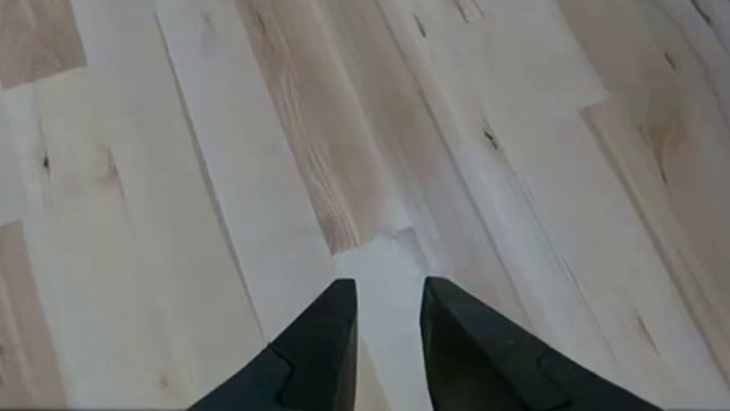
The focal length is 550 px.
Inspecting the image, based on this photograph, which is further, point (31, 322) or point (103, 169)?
point (103, 169)

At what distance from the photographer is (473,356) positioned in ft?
0.25

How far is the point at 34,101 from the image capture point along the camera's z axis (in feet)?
0.93

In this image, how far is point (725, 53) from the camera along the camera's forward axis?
32.0 centimetres

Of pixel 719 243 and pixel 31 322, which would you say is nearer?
pixel 31 322

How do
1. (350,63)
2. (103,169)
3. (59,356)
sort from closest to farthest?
1. (59,356)
2. (103,169)
3. (350,63)

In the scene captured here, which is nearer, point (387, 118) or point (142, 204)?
point (142, 204)

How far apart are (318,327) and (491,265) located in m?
0.21

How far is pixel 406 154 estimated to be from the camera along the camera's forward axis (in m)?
0.29

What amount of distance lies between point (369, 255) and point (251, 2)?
16.0 cm

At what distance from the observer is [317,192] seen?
279mm

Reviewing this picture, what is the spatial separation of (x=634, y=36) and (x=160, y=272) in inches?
11.45

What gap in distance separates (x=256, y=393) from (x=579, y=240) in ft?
0.82

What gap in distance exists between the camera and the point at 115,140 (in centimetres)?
28.0

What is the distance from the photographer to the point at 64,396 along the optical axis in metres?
0.24

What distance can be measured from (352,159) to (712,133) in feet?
0.65

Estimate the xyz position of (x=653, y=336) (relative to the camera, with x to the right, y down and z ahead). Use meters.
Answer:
(0.140, 0.063, 0.270)

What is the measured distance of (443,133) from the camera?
0.29 meters

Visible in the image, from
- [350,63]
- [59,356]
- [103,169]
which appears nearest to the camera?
[59,356]

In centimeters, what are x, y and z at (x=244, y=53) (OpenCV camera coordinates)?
(-6.7, -8.4, 30.0)

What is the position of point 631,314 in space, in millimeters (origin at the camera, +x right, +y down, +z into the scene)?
(130, 53, 272)

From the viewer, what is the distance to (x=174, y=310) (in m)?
0.26
